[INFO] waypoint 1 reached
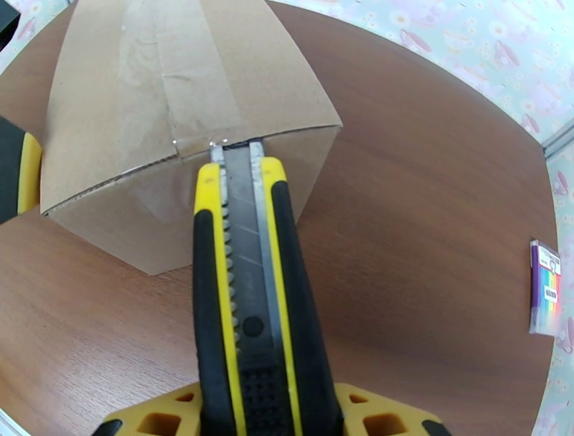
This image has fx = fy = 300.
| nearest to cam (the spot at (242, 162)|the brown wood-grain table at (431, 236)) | the spot at (242, 162) |
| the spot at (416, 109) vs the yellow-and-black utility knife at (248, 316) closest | the yellow-and-black utility knife at (248, 316) |
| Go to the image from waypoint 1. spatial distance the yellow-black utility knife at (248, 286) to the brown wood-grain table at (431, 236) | 278 mm |
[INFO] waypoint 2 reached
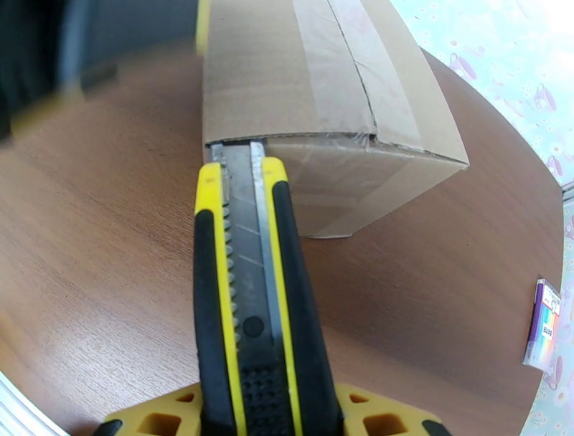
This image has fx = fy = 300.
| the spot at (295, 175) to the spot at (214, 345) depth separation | 61 mm |
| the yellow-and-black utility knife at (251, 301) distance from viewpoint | 75 mm |
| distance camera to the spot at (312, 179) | 136 mm |
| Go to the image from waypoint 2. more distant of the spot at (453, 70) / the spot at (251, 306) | the spot at (453, 70) |
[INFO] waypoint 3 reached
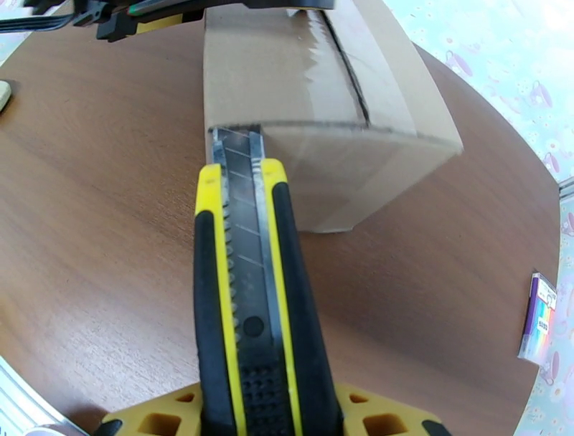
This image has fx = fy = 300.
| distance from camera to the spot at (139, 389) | 229 mm |
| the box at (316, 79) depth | 111 mm |
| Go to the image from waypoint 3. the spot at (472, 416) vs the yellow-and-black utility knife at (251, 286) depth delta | 200 mm |
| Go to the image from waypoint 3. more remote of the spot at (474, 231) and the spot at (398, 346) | the spot at (474, 231) |
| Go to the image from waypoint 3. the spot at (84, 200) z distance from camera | 255 mm |
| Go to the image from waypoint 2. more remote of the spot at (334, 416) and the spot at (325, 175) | the spot at (325, 175) |
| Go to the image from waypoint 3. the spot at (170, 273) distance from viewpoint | 256 mm |
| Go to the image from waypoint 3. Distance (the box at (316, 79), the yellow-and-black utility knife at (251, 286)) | 88 mm |
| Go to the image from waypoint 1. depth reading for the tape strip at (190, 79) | 109 mm |
